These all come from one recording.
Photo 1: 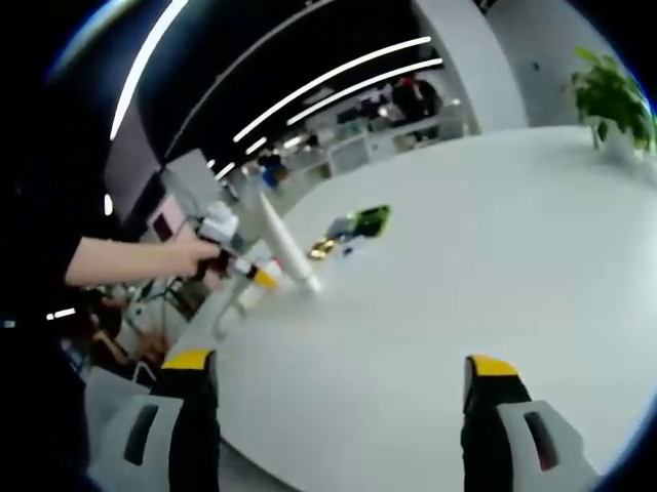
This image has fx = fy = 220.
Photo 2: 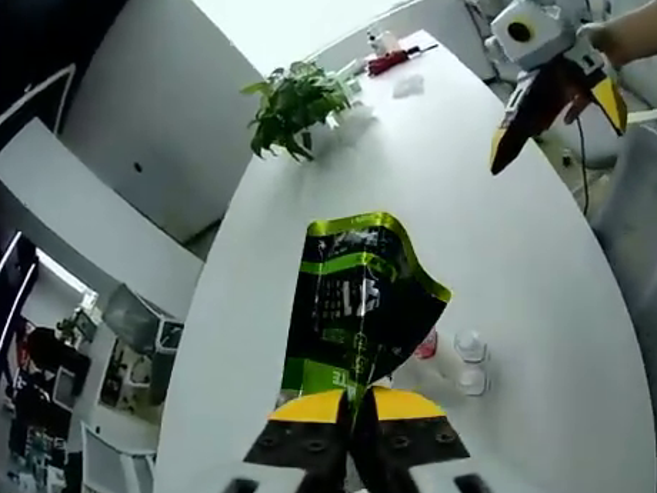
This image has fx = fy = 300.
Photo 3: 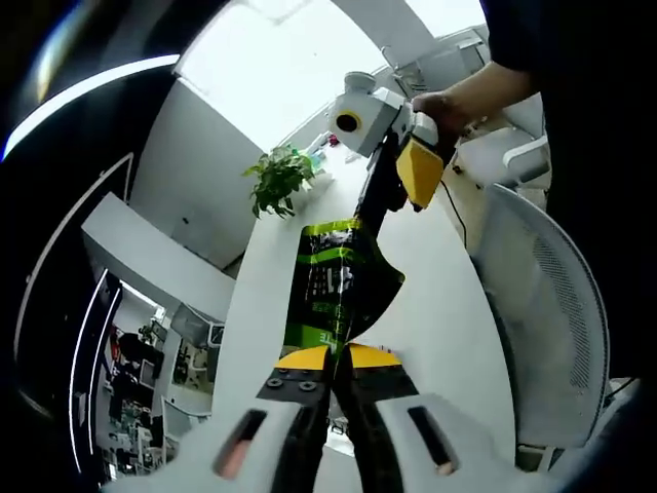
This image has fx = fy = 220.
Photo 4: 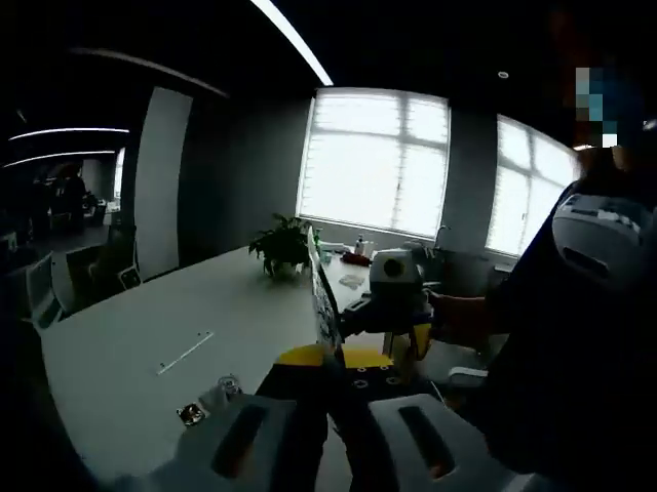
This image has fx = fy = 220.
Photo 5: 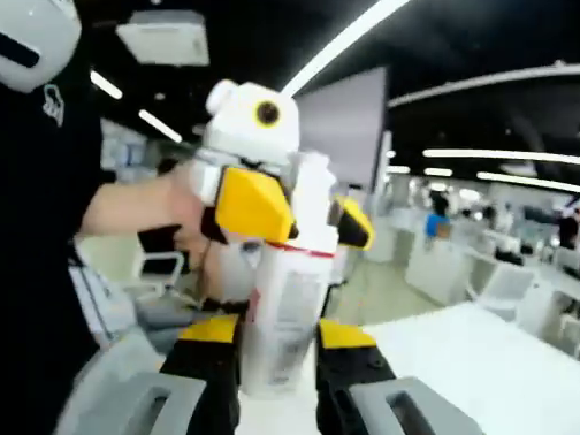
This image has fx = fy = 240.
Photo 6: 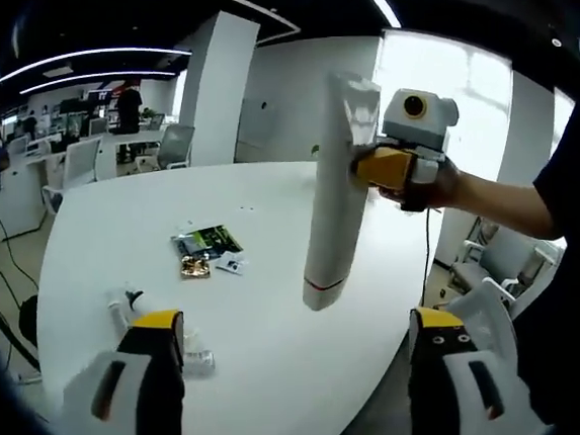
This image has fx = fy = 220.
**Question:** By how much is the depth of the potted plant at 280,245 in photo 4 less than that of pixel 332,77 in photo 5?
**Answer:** 207.5 centimetres

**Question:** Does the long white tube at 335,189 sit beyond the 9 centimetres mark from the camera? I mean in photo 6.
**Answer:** Yes

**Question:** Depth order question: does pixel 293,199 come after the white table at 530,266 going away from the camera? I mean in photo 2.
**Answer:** Yes

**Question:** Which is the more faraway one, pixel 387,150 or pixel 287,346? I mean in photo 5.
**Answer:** Pixel 387,150

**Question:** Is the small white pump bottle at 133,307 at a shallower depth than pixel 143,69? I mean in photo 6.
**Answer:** Yes

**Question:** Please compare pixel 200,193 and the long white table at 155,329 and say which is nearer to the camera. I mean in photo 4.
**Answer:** The long white table at 155,329

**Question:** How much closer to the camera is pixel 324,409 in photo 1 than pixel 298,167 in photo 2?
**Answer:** 93.8 centimetres

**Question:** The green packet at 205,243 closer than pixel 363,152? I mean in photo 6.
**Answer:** No

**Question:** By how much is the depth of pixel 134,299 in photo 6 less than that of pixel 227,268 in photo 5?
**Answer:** 145.5 centimetres

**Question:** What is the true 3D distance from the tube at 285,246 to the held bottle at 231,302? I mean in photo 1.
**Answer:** About 28.4 centimetres

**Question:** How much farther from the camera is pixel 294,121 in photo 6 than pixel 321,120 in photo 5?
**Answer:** 219.2 centimetres

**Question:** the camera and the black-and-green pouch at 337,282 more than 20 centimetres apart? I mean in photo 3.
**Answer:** No

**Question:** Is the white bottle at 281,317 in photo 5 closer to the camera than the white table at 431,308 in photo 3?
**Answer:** Yes

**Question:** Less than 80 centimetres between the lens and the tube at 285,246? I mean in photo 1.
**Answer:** Yes

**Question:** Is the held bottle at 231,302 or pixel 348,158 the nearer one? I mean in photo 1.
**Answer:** The held bottle at 231,302

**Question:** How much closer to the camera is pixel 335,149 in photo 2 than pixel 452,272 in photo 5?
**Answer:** 116.3 centimetres

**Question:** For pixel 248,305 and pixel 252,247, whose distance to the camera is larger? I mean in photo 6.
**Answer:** Pixel 252,247

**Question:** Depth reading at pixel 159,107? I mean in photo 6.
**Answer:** About 451.5 centimetres

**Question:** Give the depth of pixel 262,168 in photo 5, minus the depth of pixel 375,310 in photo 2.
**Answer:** 8.7 centimetres

